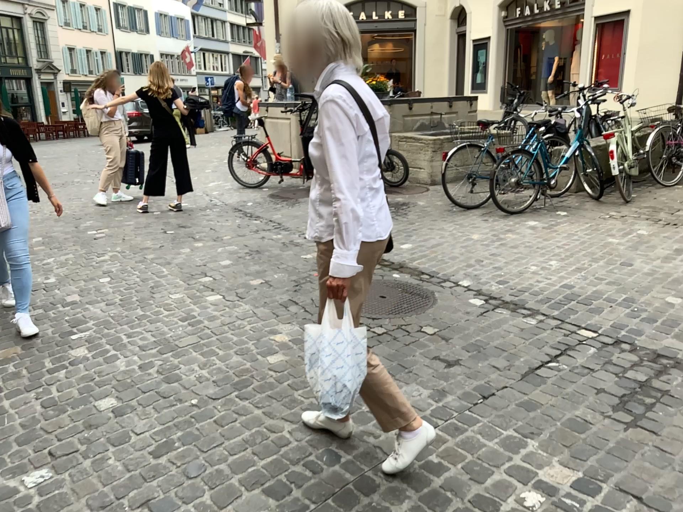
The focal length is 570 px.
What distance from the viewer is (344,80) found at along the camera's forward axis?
174 centimetres

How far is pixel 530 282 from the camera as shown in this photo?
402 cm

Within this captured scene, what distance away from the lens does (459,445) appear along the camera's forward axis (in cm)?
221

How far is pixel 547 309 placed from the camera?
3.58m

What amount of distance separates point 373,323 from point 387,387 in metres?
1.45

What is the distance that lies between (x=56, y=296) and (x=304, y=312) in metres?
1.85

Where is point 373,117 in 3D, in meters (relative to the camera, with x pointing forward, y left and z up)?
(1.81, -0.12, 0.44)

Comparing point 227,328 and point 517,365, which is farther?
point 227,328

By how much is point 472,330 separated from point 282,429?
140 cm

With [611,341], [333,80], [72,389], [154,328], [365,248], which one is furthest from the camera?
[154,328]

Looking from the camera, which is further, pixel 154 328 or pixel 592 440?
pixel 154 328

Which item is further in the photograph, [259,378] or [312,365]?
[259,378]

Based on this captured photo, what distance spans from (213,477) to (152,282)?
2.41 m

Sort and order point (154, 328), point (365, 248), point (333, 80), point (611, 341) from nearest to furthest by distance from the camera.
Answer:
point (333, 80) < point (365, 248) < point (611, 341) < point (154, 328)

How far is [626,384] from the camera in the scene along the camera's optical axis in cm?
268

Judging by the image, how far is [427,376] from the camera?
109 inches

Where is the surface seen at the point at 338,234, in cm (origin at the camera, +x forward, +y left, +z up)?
(179, -1, 7)

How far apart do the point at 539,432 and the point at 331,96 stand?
1.56 meters

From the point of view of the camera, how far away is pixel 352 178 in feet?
5.76

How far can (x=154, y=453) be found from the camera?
225 centimetres

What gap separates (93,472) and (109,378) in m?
0.74

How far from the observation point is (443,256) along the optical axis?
466cm

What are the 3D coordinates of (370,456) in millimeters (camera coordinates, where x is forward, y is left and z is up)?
(2154, -133, -754)
